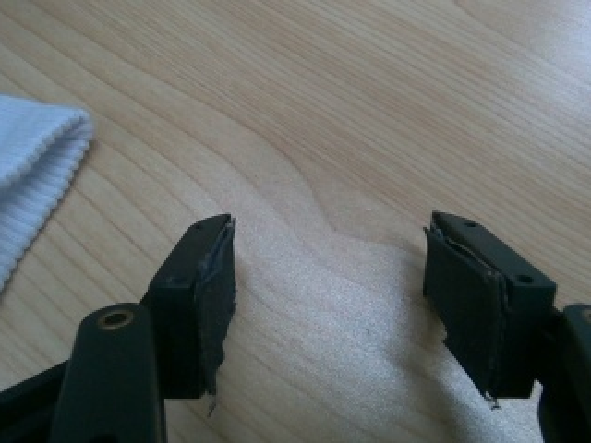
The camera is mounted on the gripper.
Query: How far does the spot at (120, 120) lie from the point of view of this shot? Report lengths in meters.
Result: 0.135 m
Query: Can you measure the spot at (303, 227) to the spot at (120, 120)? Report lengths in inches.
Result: 2.9 in
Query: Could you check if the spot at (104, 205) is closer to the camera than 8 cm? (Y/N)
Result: N
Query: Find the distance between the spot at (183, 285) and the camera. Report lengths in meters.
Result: 0.066 m
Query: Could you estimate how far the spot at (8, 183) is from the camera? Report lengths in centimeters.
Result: 10.9 cm
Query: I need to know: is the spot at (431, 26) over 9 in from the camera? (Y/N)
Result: N
